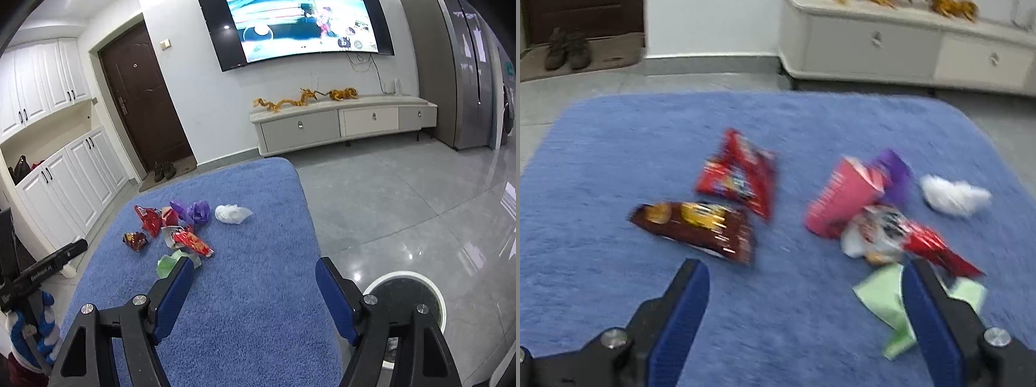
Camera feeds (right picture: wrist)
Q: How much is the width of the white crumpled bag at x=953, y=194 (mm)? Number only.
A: 36
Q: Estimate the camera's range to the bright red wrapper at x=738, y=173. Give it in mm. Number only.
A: 321
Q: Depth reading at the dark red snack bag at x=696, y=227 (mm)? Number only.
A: 268
